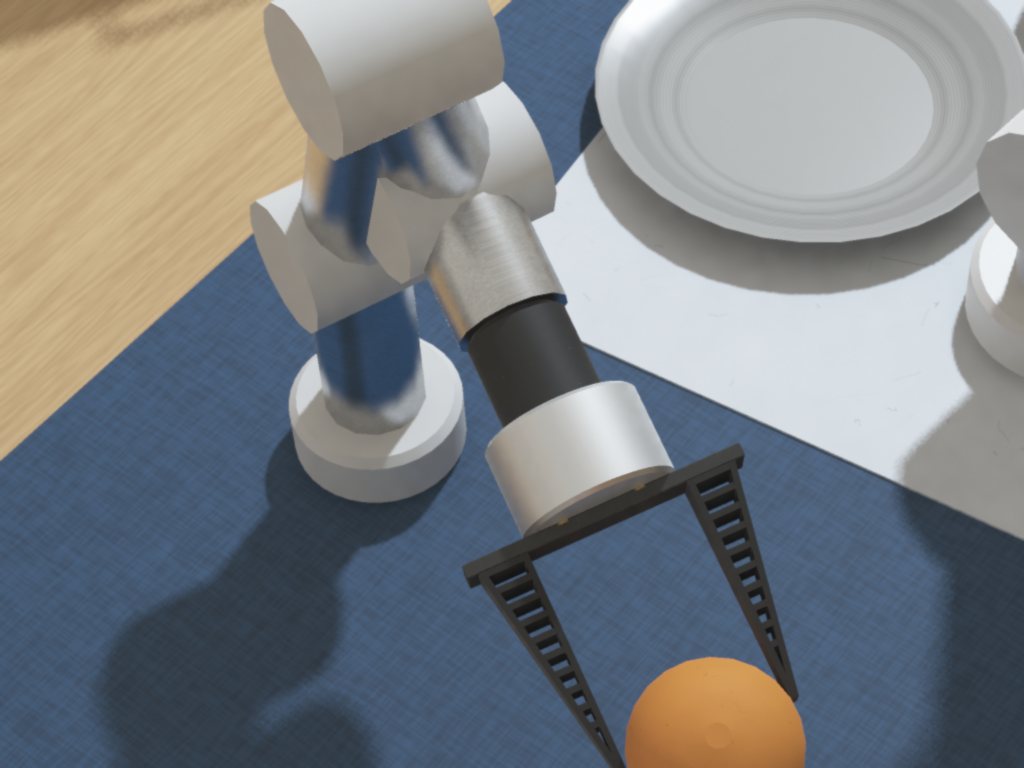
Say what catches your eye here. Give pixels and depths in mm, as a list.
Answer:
- plate [809, 108]: 1363 mm

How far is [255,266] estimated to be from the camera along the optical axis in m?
1.318

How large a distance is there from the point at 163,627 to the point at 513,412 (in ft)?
0.850

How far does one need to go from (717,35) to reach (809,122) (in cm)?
8.2

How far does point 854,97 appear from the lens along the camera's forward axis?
4.485 feet

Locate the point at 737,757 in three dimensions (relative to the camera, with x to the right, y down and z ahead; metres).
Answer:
(0.085, 0.141, 0.946)

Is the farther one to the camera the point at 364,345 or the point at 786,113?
the point at 786,113

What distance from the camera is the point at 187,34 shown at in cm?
234.6

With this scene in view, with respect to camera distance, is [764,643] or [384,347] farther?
[384,347]

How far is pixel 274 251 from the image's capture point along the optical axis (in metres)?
1.118

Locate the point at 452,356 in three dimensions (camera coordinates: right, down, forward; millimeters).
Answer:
(-30, -14, 1275)

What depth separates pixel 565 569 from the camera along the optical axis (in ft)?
3.912

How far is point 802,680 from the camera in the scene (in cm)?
114.9

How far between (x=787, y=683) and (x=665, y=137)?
1.451ft

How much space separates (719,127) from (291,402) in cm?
29.8

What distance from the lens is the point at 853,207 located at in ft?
4.299

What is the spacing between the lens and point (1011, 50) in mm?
1359

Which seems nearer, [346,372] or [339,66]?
[339,66]
